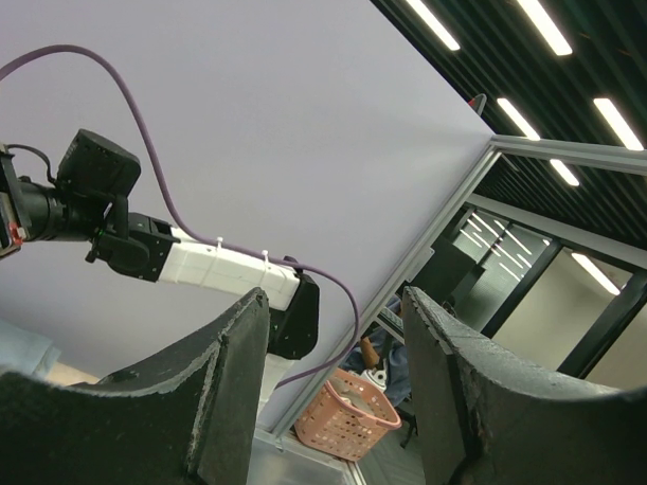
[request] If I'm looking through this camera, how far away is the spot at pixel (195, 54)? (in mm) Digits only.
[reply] 744
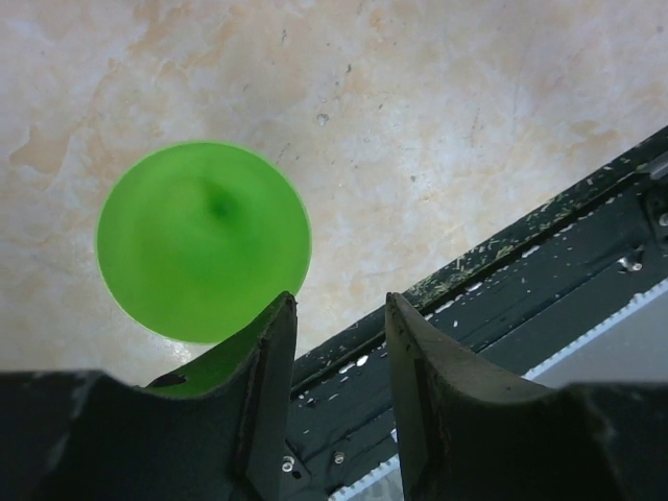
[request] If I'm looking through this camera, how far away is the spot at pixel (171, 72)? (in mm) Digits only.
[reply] 288
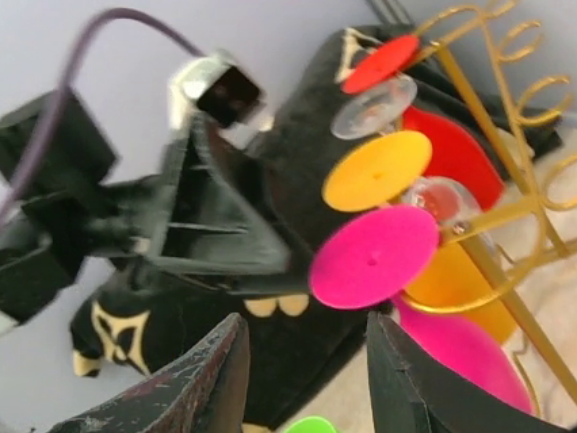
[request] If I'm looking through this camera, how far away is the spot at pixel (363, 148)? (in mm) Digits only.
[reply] 368
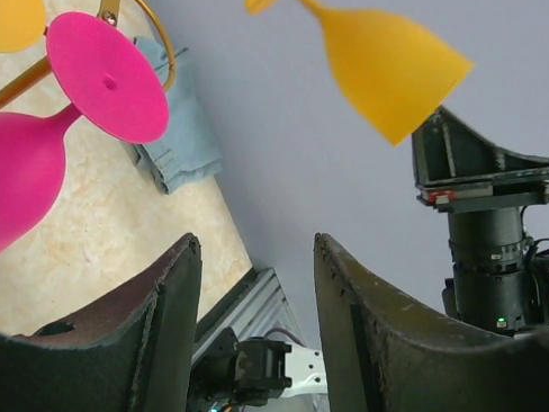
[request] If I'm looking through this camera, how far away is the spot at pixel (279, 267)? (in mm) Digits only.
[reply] 942
